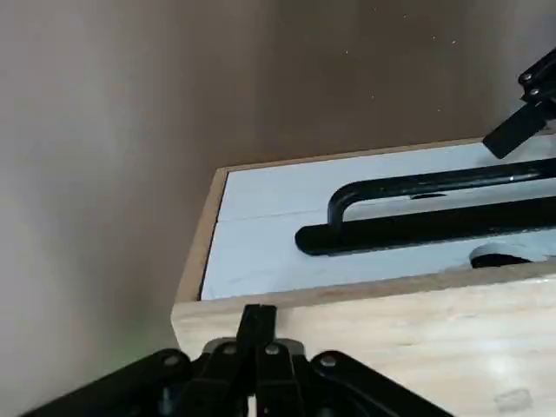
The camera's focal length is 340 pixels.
**Question:** Nearer to camera: pixel (22, 18), or pixel (115, 187)? Tell me briefly.
**Answer:** That would be pixel (22, 18).

**Question:** How far from the camera would you say pixel (466, 260) is? In mm, please. Tell me briefly.
**Answer:** Depth: 179 mm.

**Question:** Looking at this photo, what's the depth of pixel (340, 329)? In mm, please. Tell me briefly.
**Answer:** It's about 166 mm away.

**Question:** How much further away from here is pixel (329, 281) than pixel (341, 354)? In mm, please. Tell me briefly.
**Answer:** Just about 71 mm.

**Question:** From where this photo was taken, how far away is pixel (243, 203)? In mm, please. Tell me briefly.
**Answer:** Pixel (243, 203) sits about 267 mm away.

